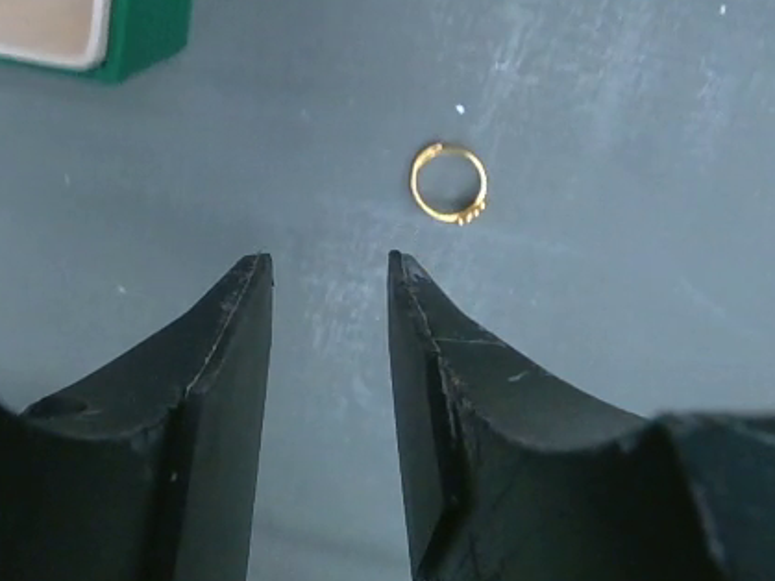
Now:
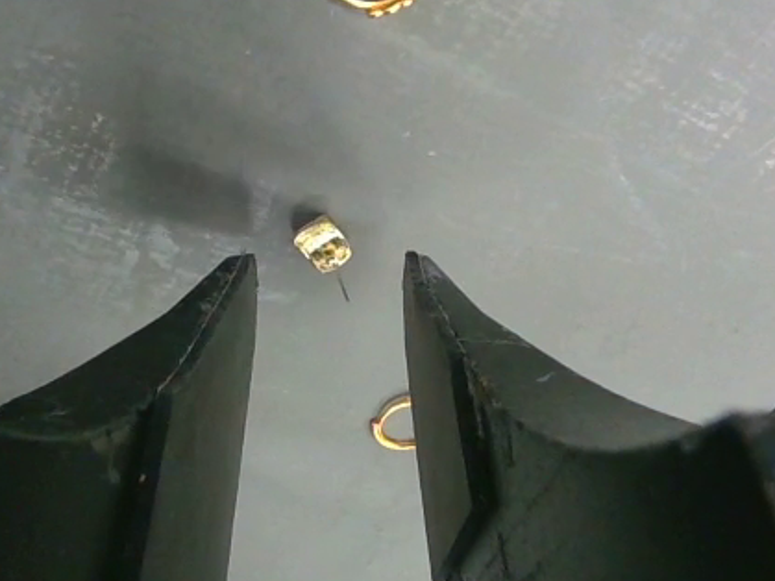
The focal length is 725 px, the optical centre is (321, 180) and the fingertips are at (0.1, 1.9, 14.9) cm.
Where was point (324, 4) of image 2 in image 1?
[428, 221]
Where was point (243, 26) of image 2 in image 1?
[374, 243]
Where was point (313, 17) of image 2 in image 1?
[422, 231]
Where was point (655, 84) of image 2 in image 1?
[695, 220]
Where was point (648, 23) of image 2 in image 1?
[670, 181]
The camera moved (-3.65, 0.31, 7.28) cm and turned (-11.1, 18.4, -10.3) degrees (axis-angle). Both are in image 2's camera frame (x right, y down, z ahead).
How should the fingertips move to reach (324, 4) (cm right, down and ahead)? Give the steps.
Same point in image 1: (428, 221)
Lens distortion: small
Without the rotation = (428, 221) rotated by (11.1, -18.4, 10.3) degrees = (197, 77)
Shift in x = 197 − 324 = -127 px
Pixels from centre = 197 − 321 = -124 px
Depth = (focal length × move right − pixels from centre × move ahead) / shift = (725 × (-3.65) − (-124) × 7.28) / (-127) = (-2646.25 − (-902.72)) / (-127) = -1743.53 / (-127) = 13.7 cm
Right of the camera = (x − centre x) × depth / focal length = (324 − 321) × 13.7 / 725 = 0.1 cm
Down from the camera = (y − centre y) × depth / focal length = (4 − 180) × 13.7 / 725 = -3.3 cm
Offset = (right, down, depth) − fingertips = (0.1, -3.3, 13.7) − (0.1, 1.9, 14.9) = (0.0, -5.2, -1.2) cm
Between the fingers? no
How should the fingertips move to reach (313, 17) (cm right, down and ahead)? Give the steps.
Same point in image 1: (422, 231)
Lens distortion: small
Without the rotation = (422, 231) rotated by (11.1, -18.4, 10.3) degrees = (189, 86)
Shift in x = 189 − 313 = -124 px
Pixels from centre = 189 − 321 = -132 px
Depth = (focal length × move right − pixels from centre × move ahead) / shift = (725 × (-3.65) − (-132) × 7.28) / (-124) = (-2646.25 − (-960.96)) / (-124) = -1685.29 / (-124) = 13.6 cm
Right of the camera = (x − centre x) × depth / focal length = (313 − 321) × 13.6 / 725 = -0.2 cm
Down from the camera = (y − centre y) × depth / focal length = (17 − 180) × 13.6 / 725 = -3.1 cm
Offset = (right, down, depth) − fingertips = (-0.2, -3.1, 13.6) − (0.1, 1.9, 14.9) = (-0.3, -5.0, -1.3) cm
Between the fingers? no
